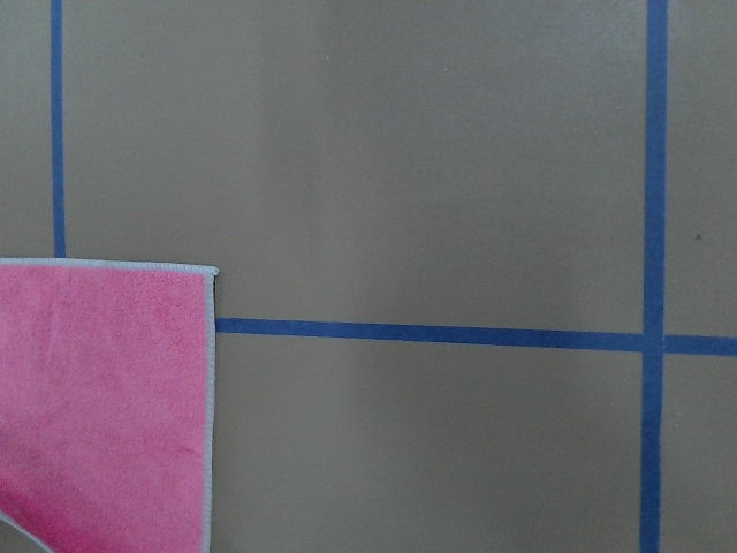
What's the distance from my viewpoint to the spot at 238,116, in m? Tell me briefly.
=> Measured from the camera, the spot at 238,116 is 0.353 meters away.
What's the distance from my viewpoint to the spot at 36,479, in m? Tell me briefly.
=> Measured from the camera, the spot at 36,479 is 0.400 meters away.
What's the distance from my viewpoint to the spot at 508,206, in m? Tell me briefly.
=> Measured from the camera, the spot at 508,206 is 0.308 meters away.
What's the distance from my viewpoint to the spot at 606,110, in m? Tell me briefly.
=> Measured from the camera, the spot at 606,110 is 0.293 meters away.
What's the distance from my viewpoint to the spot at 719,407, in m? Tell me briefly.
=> Measured from the camera, the spot at 719,407 is 0.282 meters away.
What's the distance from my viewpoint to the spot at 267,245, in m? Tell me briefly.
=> Measured from the camera, the spot at 267,245 is 0.350 meters away.
